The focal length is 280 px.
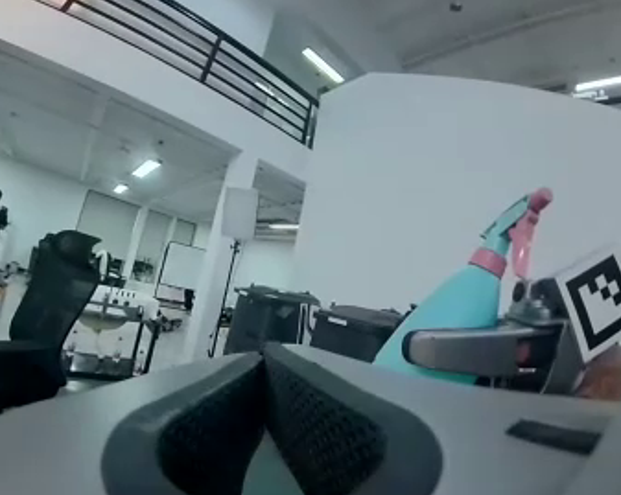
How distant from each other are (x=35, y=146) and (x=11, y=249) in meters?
2.54

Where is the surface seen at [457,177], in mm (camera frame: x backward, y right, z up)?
(-2040, 1148, 510)

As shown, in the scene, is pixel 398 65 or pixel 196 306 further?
pixel 398 65

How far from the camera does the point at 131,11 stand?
1.62 m

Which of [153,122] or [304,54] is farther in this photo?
[304,54]

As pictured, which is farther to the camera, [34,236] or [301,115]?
[34,236]

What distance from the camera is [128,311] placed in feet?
6.62

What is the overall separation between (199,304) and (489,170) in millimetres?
2532

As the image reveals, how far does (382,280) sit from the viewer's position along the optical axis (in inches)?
90.42

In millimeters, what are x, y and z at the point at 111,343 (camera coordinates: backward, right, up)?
(-1922, -1611, -855)

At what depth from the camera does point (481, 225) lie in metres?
1.88

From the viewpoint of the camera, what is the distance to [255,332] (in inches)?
75.27

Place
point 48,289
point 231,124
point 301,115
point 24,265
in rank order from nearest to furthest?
1. point 48,289
2. point 231,124
3. point 301,115
4. point 24,265

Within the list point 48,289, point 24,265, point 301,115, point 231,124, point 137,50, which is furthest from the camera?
point 24,265

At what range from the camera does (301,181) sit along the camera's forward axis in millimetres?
3086

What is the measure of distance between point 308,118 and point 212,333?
2.73m

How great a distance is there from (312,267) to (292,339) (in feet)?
3.08

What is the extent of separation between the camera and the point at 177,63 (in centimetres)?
207.3

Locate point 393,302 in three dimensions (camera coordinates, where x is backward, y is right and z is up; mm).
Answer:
(-2204, 653, -436)

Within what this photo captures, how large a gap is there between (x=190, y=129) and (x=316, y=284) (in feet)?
6.08

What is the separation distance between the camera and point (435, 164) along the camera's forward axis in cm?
217.4

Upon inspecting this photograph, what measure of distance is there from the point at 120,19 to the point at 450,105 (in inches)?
118.97

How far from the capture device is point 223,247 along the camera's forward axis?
2.34 meters
